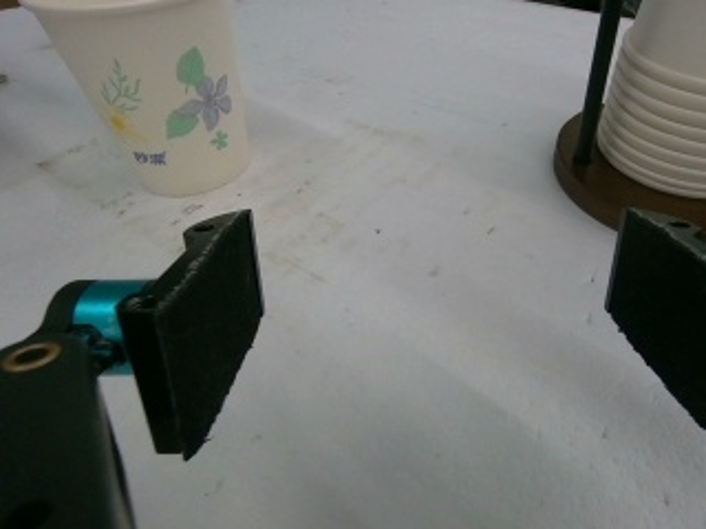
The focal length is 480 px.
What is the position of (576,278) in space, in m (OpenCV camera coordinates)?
(0.079, 0.005, 0.163)

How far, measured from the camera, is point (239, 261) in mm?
103

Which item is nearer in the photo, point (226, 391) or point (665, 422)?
point (226, 391)

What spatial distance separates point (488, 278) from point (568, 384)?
47 millimetres

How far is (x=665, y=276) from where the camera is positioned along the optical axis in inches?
3.33

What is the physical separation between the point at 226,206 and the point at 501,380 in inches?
5.42

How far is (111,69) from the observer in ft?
0.586

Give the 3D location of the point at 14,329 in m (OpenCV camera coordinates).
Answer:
(-0.114, 0.022, 0.173)

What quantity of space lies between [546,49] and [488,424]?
0.927 feet

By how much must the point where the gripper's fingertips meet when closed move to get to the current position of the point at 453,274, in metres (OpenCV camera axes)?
(0.017, -0.003, 0.060)

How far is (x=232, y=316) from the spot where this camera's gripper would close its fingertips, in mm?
45

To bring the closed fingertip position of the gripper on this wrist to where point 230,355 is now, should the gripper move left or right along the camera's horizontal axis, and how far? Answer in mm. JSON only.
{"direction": "left", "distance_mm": 43}

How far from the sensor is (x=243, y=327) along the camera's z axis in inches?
4.04

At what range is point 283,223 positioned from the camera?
0.659ft

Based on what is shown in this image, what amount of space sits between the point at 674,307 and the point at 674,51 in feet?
0.370

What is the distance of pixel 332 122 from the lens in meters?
0.262

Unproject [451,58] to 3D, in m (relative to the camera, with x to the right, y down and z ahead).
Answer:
(0.066, -0.138, 0.314)

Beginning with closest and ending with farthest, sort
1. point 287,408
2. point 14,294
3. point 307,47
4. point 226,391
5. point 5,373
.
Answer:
point 5,373, point 226,391, point 287,408, point 14,294, point 307,47

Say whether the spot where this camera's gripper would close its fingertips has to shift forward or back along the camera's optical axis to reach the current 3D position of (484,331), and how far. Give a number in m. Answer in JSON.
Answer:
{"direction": "forward", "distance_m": 0.040}

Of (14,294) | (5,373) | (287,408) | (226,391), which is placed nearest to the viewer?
(5,373)

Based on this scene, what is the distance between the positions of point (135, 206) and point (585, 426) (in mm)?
198

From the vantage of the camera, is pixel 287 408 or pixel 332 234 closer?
pixel 287 408

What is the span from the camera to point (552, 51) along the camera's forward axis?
1.016 feet

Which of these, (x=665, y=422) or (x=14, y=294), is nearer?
(x=665, y=422)

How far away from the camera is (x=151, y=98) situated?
0.187 metres

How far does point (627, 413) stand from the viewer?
127mm

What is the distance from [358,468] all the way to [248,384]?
0.043 meters
